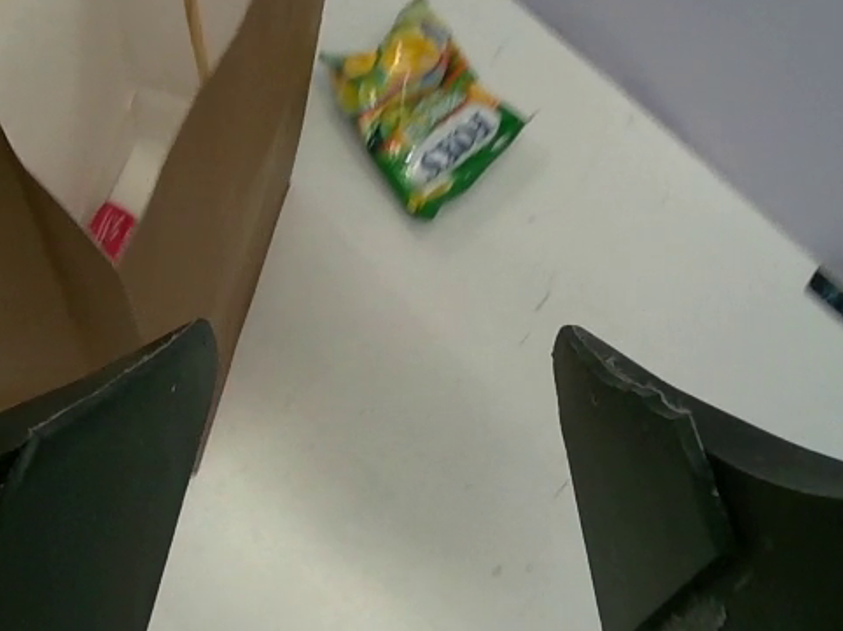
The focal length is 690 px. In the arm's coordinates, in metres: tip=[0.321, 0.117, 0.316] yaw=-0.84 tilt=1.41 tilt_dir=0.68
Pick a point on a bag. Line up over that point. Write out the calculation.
Bag: pixel (100, 2)
Spot straight below the gripper: (257, 534)
Error right in the picture ~ -0.117 m
Error up in the picture ~ 0.215 m
Picture right, in the arm's axes = (cos(yaw), sin(yaw)) = (cos(-0.84), sin(-0.84)) = (0.667, -0.745)
Picture up, in the arm's axes = (-sin(yaw), cos(yaw)) = (0.745, 0.667)
Move = error right * picture right + error up * picture up = -0.117 * (0.667, -0.745) + 0.215 * (0.745, 0.667) = (0.082, 0.231) m
New position = tip + move = (0.321, 0.117) + (0.082, 0.231) = (0.403, 0.348) m
Length of the move = sqrt(0.082**2 + 0.231**2) = 0.245 m
Lined up already (within 0.02 m)? 0.245 >= 0.02, so no
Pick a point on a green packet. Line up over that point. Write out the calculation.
Green packet: pixel (434, 131)
Spot straight below the gripper: (257, 534)
Error right in the picture ~ 0.094 m
Error up in the picture ~ 0.281 m
Picture right, in the arm's axes = (cos(yaw), sin(yaw)) = (cos(-0.84), sin(-0.84)) = (0.667, -0.745)
Picture up, in the arm's axes = (-sin(yaw), cos(yaw)) = (0.745, 0.667)
Move = error right * picture right + error up * picture up = 0.094 * (0.667, -0.745) + 0.281 * (0.745, 0.667) = (0.272, 0.117) m
New position = tip + move = (0.321, 0.117) + (0.272, 0.117) = (0.593, 0.234) m
Length of the move = sqrt(0.272**2 + 0.117**2) = 0.296 m
Lined up already (within 0.02 m)? 0.296 >= 0.02, so no
